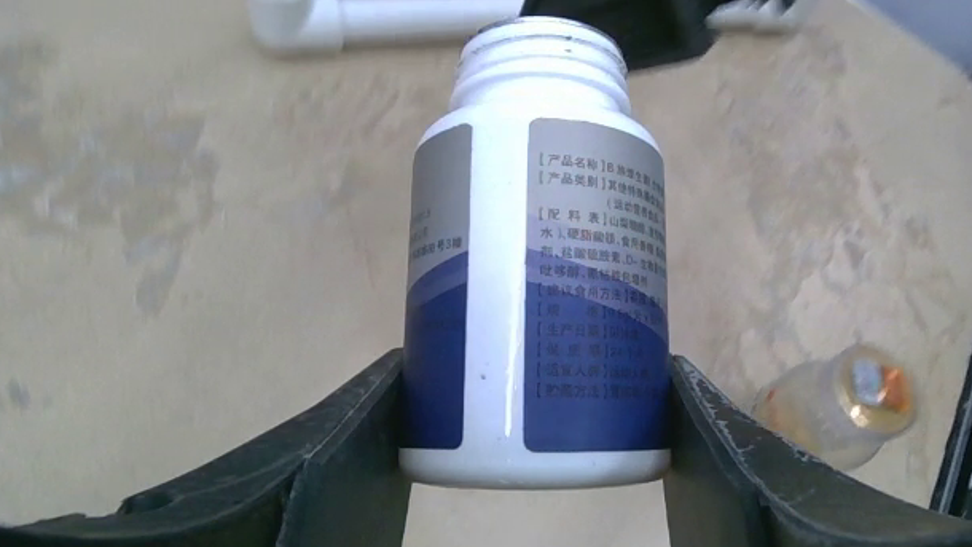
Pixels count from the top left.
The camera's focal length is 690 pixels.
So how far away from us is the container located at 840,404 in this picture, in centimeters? 27.5 centimeters
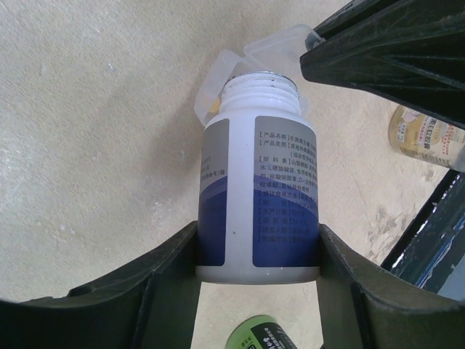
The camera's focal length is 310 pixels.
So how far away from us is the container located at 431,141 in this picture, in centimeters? 23.9 centimeters
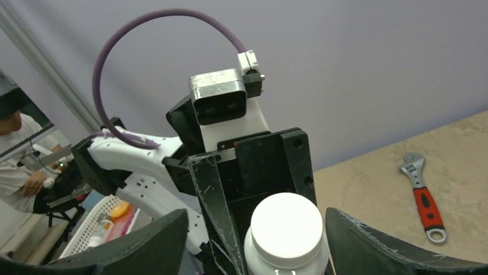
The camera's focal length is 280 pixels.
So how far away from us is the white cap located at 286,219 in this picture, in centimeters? 15.1 centimeters
